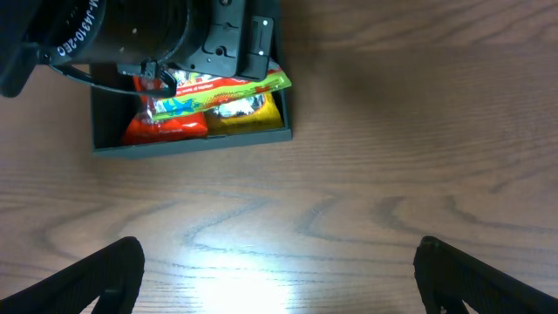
Operator: You're trying to reach the box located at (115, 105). Move left or right?
Robot: left
Operator: What is the projected distance from the fingertips to the box along the approach direction?
Robot: around 0.239 meters
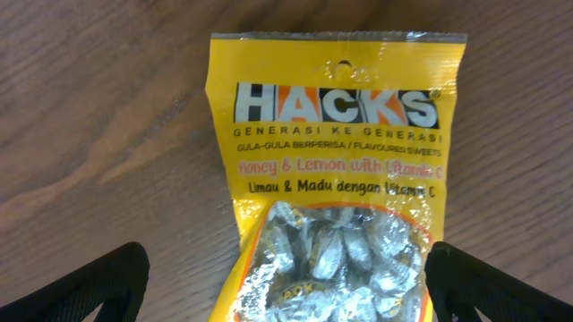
Operator: You're trying to reach the packet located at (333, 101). Move left or right?
Robot: right
Operator: What is the projected distance from the fingertips to the packet along the approach direction?
Robot: around 0.048 meters
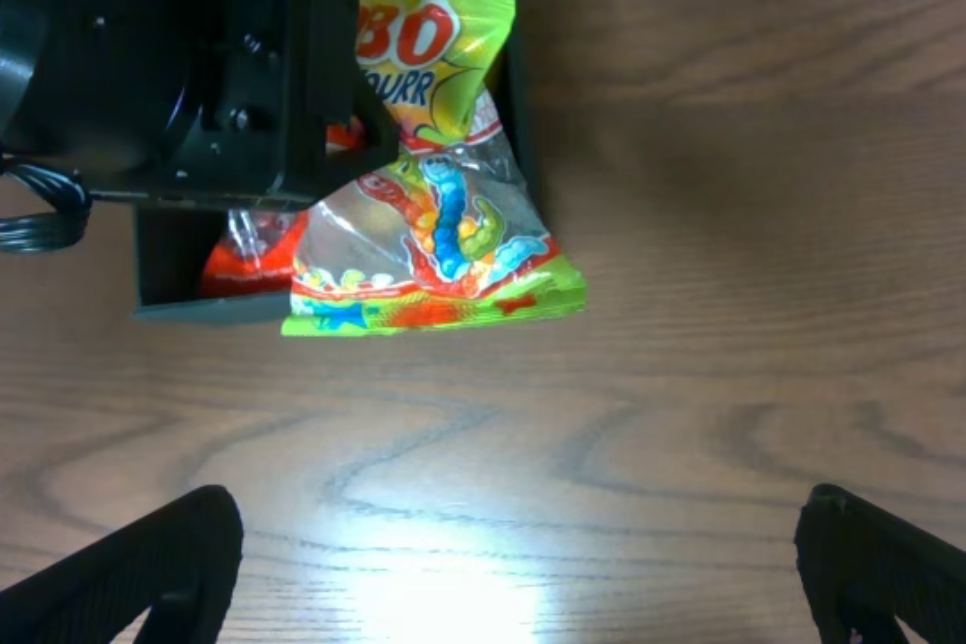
Operator: You're trying to reach the box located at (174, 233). Move left or right?
Robot: left
Operator: What is the projected distance from the fingertips to the box along the approach direction?
Robot: around 0.225 meters
